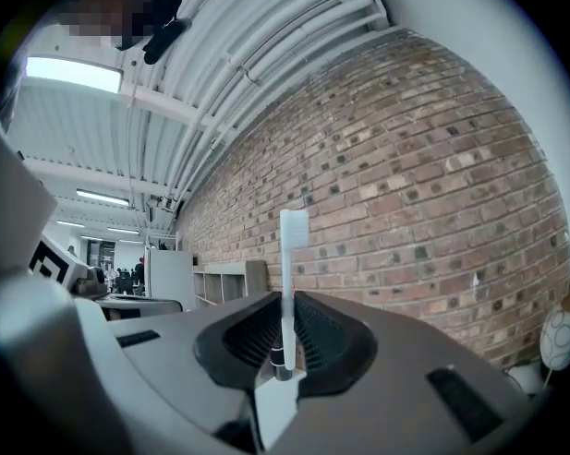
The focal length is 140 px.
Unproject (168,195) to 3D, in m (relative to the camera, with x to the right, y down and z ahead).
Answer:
(-1.928, -0.528, 1.916)

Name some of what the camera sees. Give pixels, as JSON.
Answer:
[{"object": "toothbrush", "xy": [287, 266]}]

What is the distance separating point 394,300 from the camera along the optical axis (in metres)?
0.347

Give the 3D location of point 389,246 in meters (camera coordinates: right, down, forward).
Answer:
(0.331, 0.063, 0.383)

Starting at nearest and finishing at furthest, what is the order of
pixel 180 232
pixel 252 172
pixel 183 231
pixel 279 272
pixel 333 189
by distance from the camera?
pixel 333 189, pixel 279 272, pixel 252 172, pixel 183 231, pixel 180 232

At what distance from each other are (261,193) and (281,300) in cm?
78.2

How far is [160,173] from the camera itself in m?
1.875

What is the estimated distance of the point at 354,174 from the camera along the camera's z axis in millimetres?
480

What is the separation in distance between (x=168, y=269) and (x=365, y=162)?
184.8 cm

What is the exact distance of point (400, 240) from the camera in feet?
1.188

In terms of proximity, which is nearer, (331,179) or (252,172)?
(331,179)

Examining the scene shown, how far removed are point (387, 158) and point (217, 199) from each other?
4.455 feet

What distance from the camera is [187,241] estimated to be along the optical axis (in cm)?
199.8

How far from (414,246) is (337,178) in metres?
0.367

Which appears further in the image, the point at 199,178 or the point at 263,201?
the point at 199,178

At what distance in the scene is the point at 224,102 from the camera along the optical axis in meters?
0.837

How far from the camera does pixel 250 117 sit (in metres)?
1.054

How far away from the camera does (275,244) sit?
70.6cm
